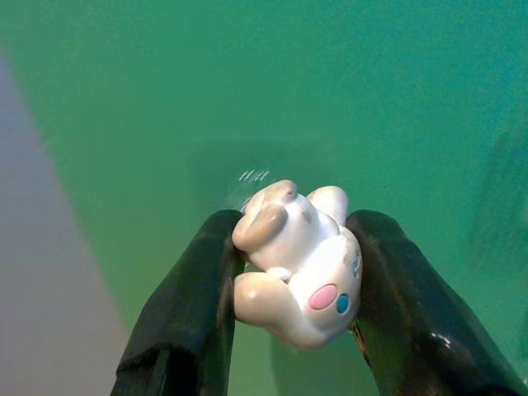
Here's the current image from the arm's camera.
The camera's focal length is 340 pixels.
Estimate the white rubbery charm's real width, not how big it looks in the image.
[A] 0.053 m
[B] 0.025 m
B
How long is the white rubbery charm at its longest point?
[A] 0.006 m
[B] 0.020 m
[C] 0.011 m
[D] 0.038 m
D
